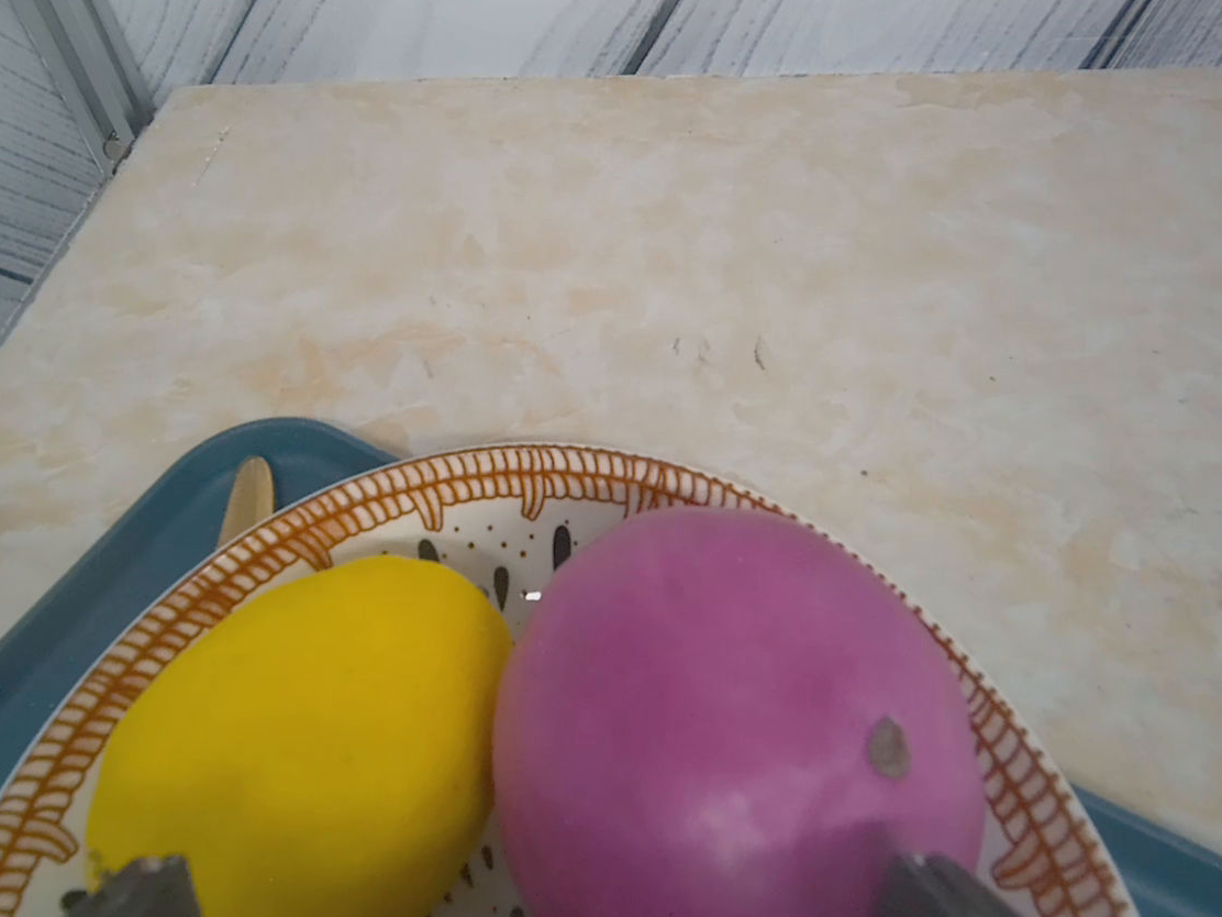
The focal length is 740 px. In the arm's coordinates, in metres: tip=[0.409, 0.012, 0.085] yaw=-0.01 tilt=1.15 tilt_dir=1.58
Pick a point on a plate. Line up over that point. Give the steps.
Plate: at (348, 514)
Going straight down, the gripper lands at: (513, 896)
Error right in the picture ≈ -0.040 m
Error up in the picture ≈ 0.078 m
Picture right, in the arm's axes = (cos(yaw), sin(yaw)) = (cos(-0.01), sin(-0.01)) = (1.000, -0.010)
Picture up, in the arm's axes = (-sin(yaw), cos(yaw)) = (0.010, 1.000)
Move = error right × picture right + error up × picture up = -0.040 × (1.000, -0.010) + 0.078 × (0.010, 1.000) = (-0.039, 0.078) m
New position = tip + move = (0.409, 0.012) + (-0.039, 0.078) = (0.370, 0.090) m
Length of the move = √((-0.039)² + 0.078²) = 0.087 m
Lined up before moving (within 0.02 m)? 0.087 ≥ 0.02, so no
